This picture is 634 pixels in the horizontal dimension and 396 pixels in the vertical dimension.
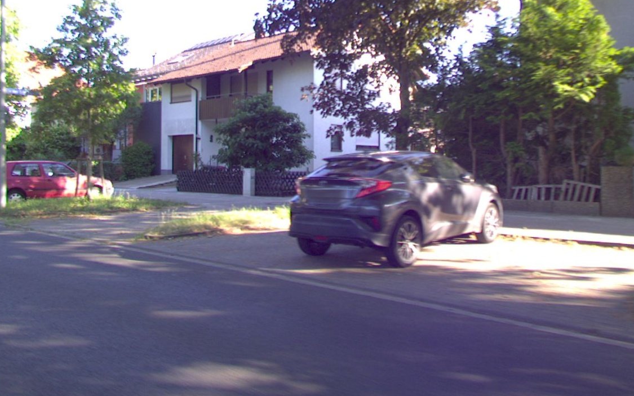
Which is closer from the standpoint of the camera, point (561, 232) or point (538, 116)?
point (561, 232)

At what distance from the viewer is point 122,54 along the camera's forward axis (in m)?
16.9

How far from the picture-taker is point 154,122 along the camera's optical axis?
105 feet

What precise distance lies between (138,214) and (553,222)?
10232mm

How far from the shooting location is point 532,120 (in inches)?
604

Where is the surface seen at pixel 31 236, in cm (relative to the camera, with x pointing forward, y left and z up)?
(1128, 560, -72)

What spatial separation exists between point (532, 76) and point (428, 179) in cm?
702

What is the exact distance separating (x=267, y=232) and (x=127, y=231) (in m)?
3.09

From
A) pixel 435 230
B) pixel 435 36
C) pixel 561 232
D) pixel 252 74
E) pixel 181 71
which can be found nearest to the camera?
pixel 435 230

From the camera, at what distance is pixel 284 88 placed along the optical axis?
26.7m

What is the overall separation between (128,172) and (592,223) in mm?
25050

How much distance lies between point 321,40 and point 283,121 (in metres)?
4.16

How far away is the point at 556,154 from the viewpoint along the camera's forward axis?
1407 centimetres

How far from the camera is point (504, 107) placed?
16.0m

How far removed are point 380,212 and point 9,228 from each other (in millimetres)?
9602

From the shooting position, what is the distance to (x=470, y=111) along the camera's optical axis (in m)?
15.0

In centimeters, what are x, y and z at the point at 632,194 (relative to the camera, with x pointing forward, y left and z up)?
(1248, -708, 10)

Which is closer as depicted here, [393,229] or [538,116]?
[393,229]

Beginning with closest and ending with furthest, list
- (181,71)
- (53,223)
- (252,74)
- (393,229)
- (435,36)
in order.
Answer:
(393,229) < (53,223) < (435,36) < (252,74) < (181,71)

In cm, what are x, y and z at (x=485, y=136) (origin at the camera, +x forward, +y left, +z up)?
(1614, -490, 175)

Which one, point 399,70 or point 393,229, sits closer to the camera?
point 393,229

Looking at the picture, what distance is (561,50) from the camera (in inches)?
497

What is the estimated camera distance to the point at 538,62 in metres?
13.0
